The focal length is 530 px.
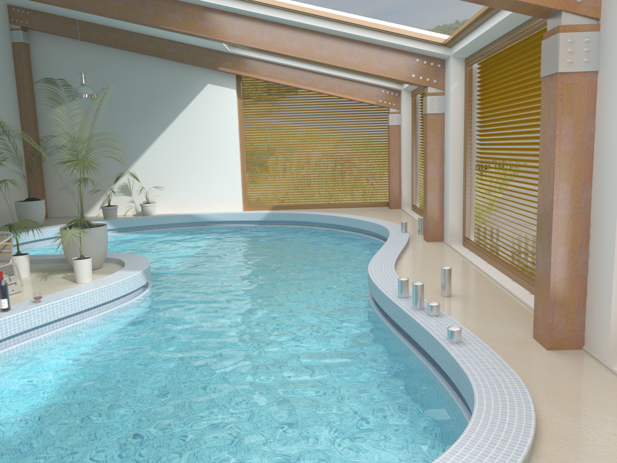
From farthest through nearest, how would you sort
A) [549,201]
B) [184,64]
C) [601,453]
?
1. [184,64]
2. [549,201]
3. [601,453]

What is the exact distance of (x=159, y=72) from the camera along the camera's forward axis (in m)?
14.1

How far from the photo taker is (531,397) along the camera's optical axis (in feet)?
11.2

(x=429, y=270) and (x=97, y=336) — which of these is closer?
(x=97, y=336)

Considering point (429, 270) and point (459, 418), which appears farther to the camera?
point (429, 270)

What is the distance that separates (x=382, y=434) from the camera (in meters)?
3.66

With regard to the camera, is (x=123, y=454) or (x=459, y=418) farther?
(x=459, y=418)

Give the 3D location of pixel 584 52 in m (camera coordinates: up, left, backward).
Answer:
(1.33, -2.06, -3.99)

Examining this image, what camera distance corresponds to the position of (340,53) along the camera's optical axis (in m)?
8.87

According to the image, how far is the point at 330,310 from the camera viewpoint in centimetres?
648

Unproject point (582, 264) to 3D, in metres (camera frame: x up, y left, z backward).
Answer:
(-0.27, -2.18, -4.25)

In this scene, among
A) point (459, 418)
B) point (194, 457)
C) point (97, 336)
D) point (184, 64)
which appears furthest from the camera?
point (184, 64)

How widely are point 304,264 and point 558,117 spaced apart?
18.2 ft

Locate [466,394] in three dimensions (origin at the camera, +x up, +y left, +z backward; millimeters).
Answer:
(-1157, -1123, -3793)

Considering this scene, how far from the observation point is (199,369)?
484cm

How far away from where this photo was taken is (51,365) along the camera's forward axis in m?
5.05

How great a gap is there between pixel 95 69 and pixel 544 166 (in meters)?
13.0

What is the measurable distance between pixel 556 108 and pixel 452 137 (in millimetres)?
4654

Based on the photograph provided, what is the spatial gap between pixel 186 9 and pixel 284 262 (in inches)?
178

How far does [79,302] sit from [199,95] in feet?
29.8

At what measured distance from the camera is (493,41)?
705 cm

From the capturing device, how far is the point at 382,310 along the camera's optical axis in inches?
252

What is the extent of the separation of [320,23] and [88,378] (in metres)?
6.26
